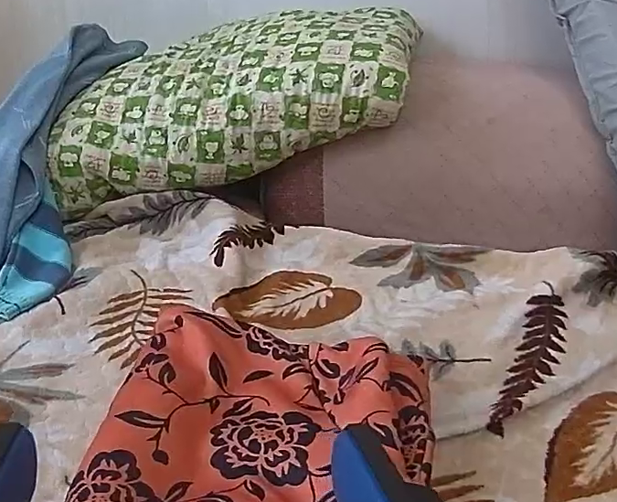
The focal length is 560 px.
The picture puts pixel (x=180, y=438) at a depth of 36.8 cm.
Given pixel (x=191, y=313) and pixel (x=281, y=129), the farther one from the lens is pixel (x=281, y=129).
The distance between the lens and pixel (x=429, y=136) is 75.3 cm.
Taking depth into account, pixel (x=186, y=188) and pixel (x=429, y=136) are 33.9 cm apart.
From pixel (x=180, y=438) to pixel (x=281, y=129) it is 45.2 cm.
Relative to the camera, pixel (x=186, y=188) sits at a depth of 74.2 cm.
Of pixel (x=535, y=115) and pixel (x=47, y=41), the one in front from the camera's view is pixel (x=535, y=115).
